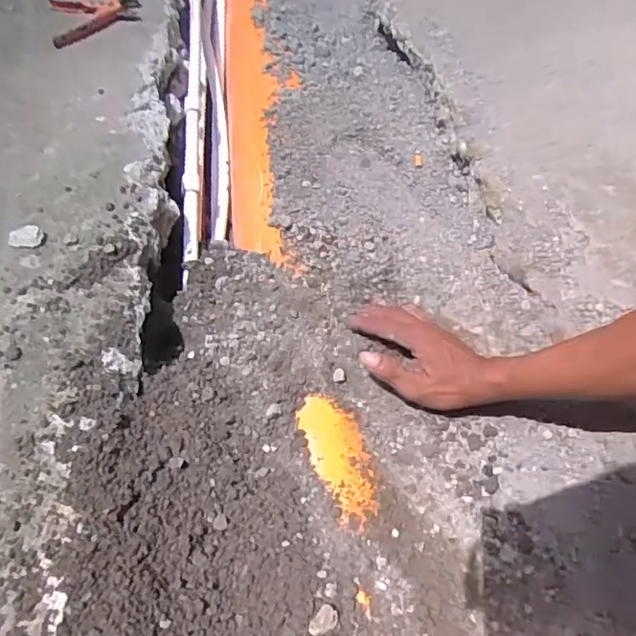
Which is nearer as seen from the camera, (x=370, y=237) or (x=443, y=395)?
(x=443, y=395)

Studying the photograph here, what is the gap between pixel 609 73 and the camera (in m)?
0.822

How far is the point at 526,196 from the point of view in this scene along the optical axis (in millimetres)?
669

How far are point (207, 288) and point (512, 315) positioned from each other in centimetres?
35.1

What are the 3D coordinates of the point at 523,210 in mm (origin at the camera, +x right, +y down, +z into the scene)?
(240, -126, 663)

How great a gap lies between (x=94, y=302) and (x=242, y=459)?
0.225 m

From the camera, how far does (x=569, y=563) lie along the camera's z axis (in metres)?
0.470

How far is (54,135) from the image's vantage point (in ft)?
2.553

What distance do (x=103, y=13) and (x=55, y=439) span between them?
0.857 meters

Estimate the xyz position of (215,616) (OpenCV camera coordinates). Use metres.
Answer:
(-0.082, 0.237, 0.446)

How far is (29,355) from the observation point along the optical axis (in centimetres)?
53.5

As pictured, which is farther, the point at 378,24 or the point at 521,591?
the point at 378,24

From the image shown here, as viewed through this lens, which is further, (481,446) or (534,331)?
(534,331)

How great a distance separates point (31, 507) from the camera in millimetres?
443

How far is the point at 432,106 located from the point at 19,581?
808 millimetres

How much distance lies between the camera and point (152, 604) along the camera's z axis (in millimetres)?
427

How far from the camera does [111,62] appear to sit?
0.911 metres

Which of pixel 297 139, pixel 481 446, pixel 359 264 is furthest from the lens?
pixel 297 139

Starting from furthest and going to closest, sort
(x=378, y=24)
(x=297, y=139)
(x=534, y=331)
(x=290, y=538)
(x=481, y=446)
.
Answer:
(x=378, y=24) > (x=297, y=139) > (x=534, y=331) > (x=481, y=446) > (x=290, y=538)

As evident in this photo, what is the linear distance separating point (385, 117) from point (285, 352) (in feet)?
1.552

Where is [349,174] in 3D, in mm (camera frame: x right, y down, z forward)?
(43, -199, 785)

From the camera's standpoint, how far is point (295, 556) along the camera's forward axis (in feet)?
1.533

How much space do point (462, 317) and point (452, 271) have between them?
6.8cm
